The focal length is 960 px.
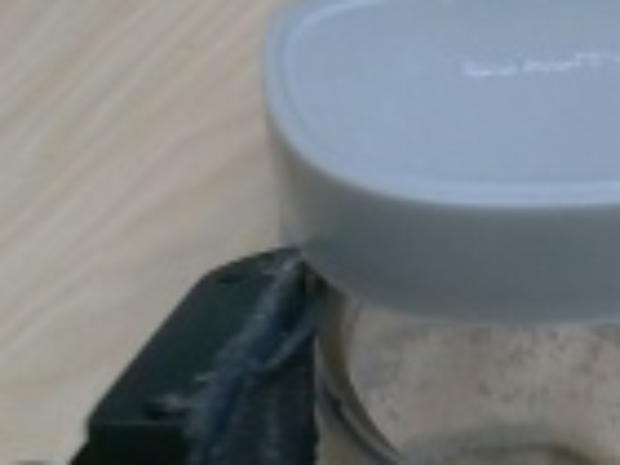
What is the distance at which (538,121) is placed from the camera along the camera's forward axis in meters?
0.09

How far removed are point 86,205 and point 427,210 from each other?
0.22 metres

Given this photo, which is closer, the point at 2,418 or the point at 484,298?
the point at 484,298

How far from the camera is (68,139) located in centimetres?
30.4

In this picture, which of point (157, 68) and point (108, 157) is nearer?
point (108, 157)

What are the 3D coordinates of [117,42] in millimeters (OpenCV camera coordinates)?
(-61, -63, 339)

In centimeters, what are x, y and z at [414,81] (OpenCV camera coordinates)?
(1.1, -1.6, 10.2)

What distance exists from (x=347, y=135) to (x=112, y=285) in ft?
0.59

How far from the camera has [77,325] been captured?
0.829 ft

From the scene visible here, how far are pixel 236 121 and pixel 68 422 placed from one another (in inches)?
4.43

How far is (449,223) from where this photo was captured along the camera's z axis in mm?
78

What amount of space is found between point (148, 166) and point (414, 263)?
0.22 meters

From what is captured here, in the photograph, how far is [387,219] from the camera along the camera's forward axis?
0.267 ft

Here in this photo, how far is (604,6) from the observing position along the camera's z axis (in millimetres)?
130

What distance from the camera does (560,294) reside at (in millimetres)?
77

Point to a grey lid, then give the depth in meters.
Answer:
[600,126], 0.089 meters

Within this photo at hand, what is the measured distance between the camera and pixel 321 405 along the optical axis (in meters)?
0.10

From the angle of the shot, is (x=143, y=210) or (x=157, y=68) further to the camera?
(x=157, y=68)
